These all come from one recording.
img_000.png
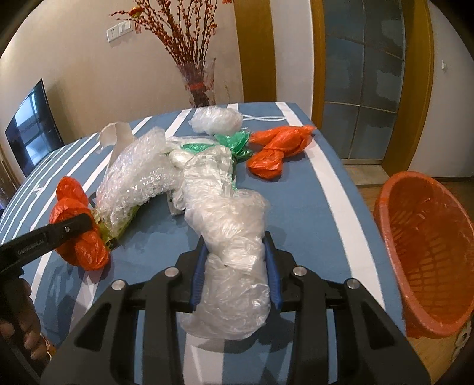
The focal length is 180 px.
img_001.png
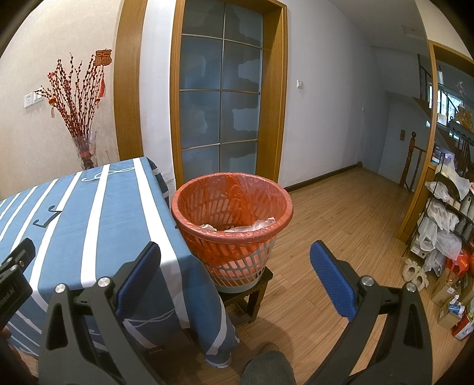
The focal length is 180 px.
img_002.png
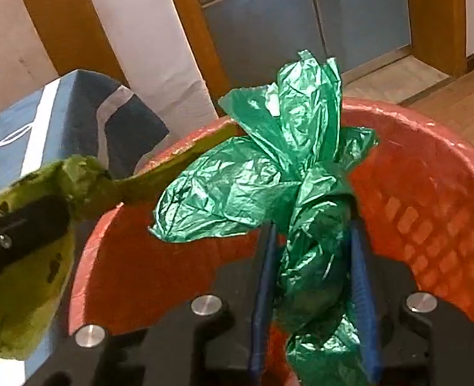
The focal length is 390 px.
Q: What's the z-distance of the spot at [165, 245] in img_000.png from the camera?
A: Roughly 16.1cm.
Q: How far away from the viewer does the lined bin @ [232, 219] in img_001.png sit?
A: Roughly 59.4cm.
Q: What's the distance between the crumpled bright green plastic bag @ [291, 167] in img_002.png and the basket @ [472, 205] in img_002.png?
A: Roughly 14.1cm.
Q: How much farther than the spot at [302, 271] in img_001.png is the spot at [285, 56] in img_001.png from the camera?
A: Roughly 17.9cm.
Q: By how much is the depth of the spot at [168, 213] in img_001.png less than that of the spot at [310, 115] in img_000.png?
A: 52.1cm.
